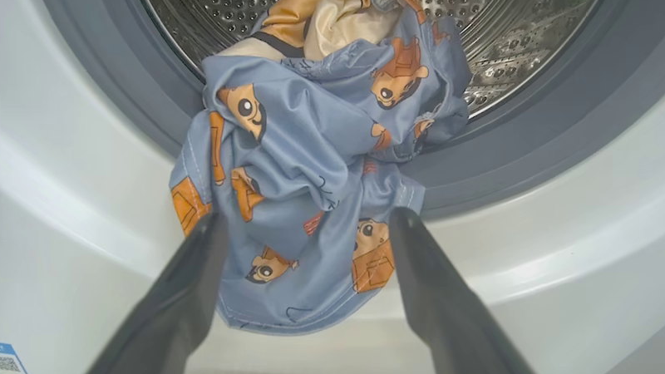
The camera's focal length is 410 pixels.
<question>Is the spot at pixel (111, 278) nearer to the point the photo was taken from than the spot at pixel (554, 325)? Answer yes or no.</question>
<answer>Yes.</answer>
<question>Is the spot at pixel (275, 111) nearer to the point the photo was taken from than the spot at pixel (17, 350)? Answer yes or no.</question>
<answer>Yes.</answer>
<question>Is the spot at pixel (160, 169) nearer to the point the photo was taken from than the spot at pixel (509, 53)? Answer yes or no.</question>
<answer>Yes.</answer>
